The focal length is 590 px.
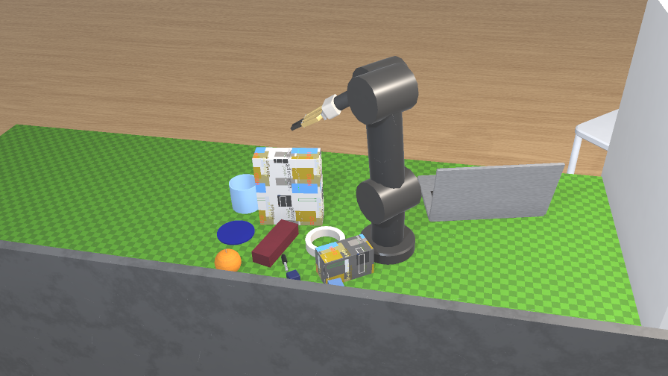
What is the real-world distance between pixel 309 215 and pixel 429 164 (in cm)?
46.3

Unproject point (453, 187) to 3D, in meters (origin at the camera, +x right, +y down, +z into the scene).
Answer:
(0.301, -0.001, 1.496)

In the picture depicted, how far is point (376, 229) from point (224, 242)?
0.40 metres

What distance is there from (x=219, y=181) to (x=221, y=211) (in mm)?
154

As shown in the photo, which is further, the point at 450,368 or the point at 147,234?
the point at 147,234

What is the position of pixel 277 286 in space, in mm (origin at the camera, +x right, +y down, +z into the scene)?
(-89, 155, 941)

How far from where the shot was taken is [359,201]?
143.0 cm

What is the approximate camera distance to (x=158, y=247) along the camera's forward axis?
1.54 metres

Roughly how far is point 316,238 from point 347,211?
5.64 inches

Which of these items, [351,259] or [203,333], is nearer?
[203,333]

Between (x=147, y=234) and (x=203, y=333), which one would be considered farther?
(x=147, y=234)

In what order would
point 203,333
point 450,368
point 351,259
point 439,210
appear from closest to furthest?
point 450,368 < point 203,333 < point 351,259 < point 439,210

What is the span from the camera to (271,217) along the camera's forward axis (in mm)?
1594

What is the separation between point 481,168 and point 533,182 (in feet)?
0.51

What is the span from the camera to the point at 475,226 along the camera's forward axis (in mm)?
1576

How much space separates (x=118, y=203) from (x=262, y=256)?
0.53 m

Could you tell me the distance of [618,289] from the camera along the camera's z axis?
137.0cm

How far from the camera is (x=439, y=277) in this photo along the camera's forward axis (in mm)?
1420

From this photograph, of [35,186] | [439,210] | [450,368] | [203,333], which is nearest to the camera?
[450,368]

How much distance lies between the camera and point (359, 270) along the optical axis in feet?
4.64

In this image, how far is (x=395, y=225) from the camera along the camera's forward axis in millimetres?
1430

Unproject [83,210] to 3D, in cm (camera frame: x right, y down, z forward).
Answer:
(-71.4, 6.3, 169.1)

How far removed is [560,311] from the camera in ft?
4.32
